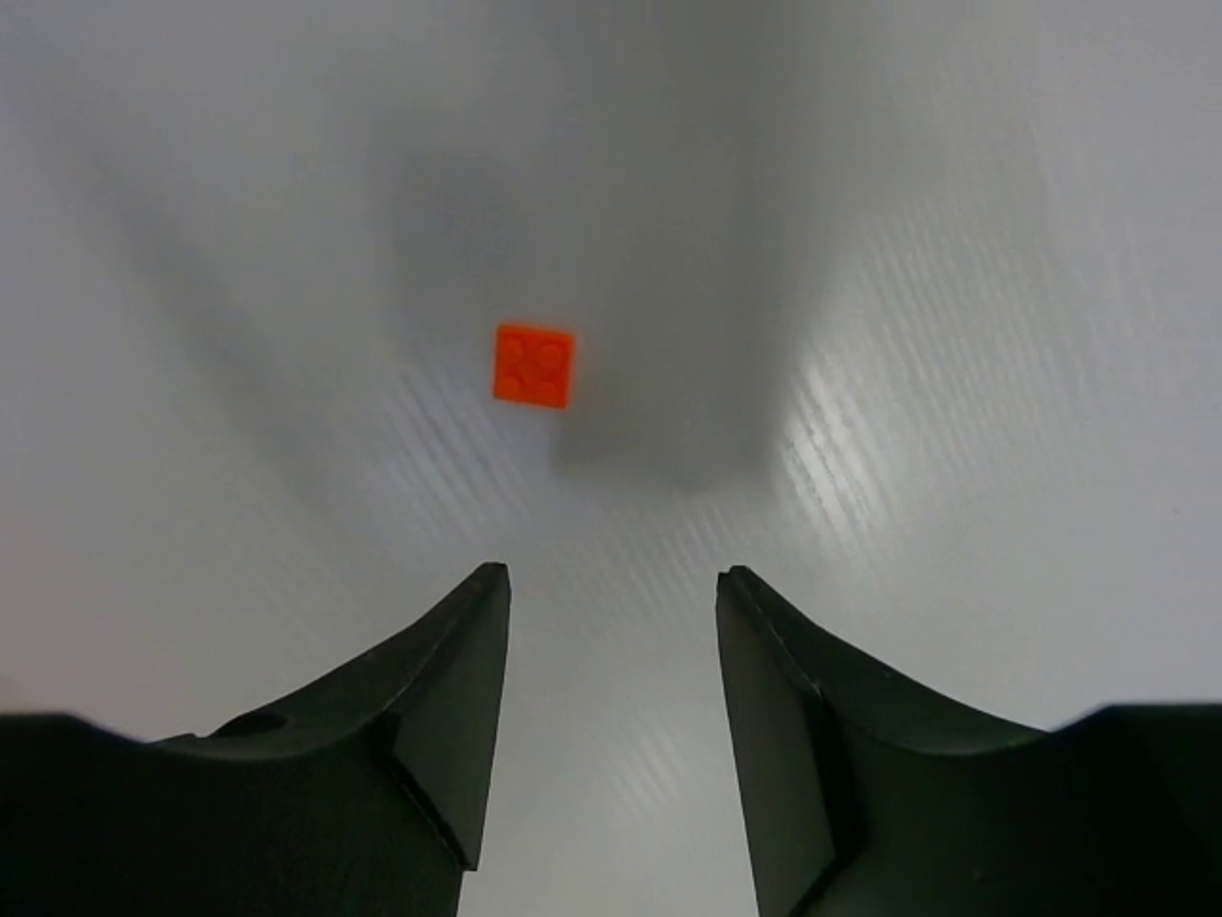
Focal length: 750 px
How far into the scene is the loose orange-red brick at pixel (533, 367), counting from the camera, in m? 0.160 meters
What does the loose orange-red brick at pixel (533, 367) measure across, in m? 0.017 meters
